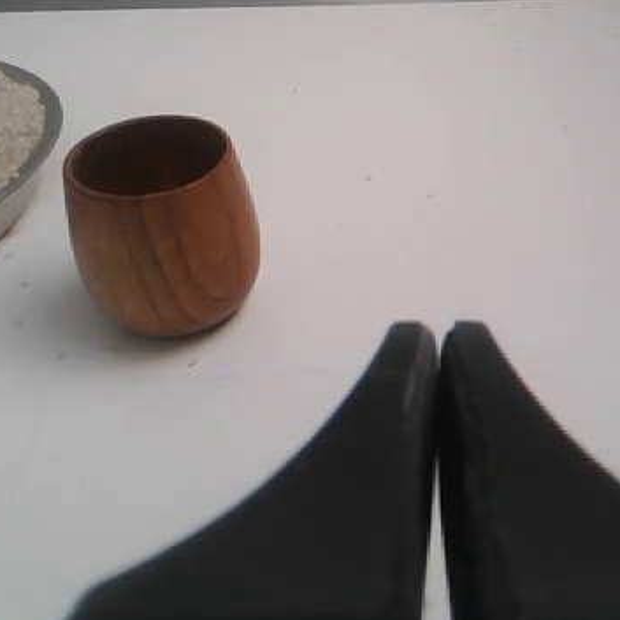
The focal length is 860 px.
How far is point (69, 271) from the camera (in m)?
0.416
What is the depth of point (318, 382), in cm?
35.6
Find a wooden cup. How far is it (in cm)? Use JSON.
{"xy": [164, 227], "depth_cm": 33.5}
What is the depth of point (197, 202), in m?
0.338
